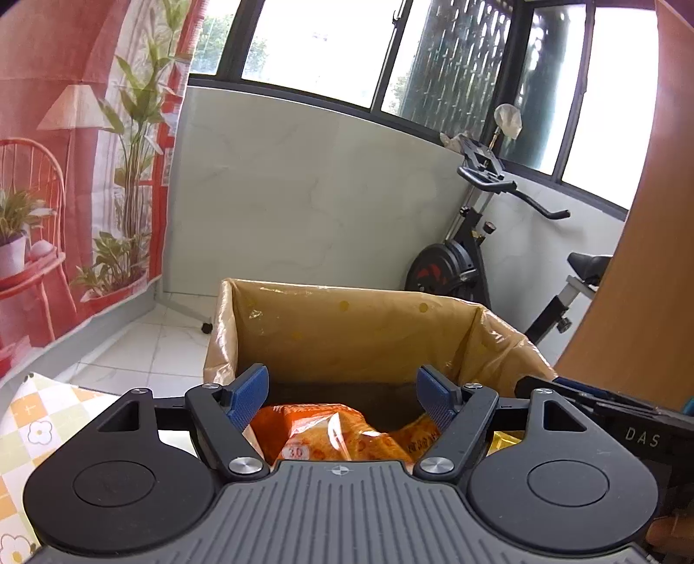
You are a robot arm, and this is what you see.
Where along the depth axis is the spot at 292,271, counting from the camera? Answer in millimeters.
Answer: I'd say 1657 millimeters.
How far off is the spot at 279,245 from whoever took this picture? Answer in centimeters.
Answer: Close to 157.6 centimeters.
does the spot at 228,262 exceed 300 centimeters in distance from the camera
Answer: no
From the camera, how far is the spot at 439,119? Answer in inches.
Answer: About 62.6 inches.
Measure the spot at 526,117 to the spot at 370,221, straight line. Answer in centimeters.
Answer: 108.4 centimeters
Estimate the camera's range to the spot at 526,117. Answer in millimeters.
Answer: That's 1392 millimeters.
